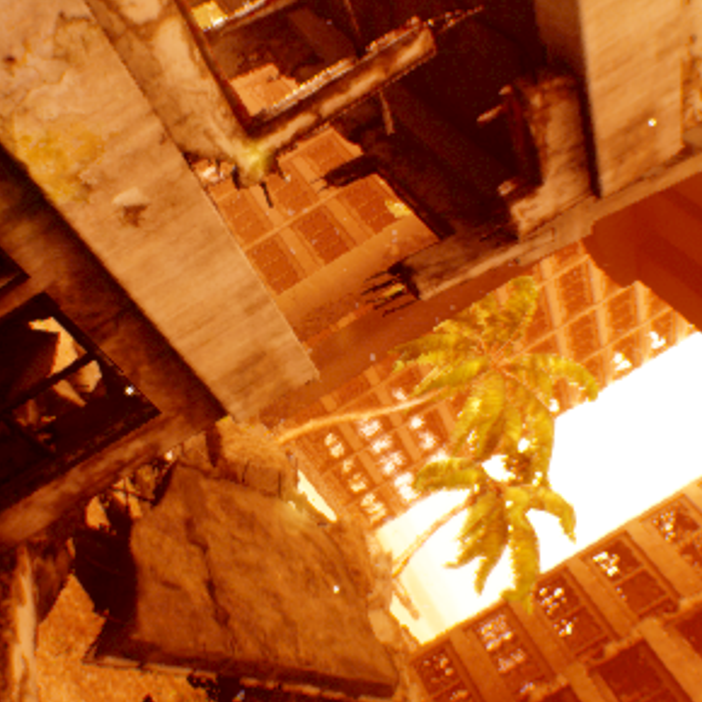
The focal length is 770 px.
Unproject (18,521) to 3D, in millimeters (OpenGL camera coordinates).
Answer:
(-2362, -1194, -5319)

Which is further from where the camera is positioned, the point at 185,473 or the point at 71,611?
the point at 185,473

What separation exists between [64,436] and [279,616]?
134 inches

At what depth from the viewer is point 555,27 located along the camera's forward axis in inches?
186

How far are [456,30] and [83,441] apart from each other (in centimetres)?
428

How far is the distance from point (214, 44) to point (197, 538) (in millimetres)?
5683

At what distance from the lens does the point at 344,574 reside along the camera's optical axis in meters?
9.62

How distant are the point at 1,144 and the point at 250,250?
39297 millimetres

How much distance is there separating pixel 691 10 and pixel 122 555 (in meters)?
6.32

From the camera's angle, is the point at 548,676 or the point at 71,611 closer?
the point at 71,611

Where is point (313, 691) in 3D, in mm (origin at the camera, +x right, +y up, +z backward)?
(-425, -3407, -8024)

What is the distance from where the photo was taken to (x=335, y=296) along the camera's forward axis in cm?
2362

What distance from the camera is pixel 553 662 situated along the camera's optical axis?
3358 centimetres

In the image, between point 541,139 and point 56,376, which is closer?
point 56,376

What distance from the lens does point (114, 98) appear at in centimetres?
352

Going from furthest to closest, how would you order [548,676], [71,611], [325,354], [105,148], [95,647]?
[548,676], [325,354], [71,611], [95,647], [105,148]

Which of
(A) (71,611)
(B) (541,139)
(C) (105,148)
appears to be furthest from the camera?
(A) (71,611)

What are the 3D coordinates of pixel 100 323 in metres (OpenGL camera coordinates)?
(-1.51, 0.17, -4.50)

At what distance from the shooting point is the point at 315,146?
150ft

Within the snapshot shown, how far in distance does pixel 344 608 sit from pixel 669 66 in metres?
6.56

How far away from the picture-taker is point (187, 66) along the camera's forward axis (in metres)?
3.68

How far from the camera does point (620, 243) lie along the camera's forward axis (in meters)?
27.9

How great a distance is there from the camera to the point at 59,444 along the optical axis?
562 centimetres
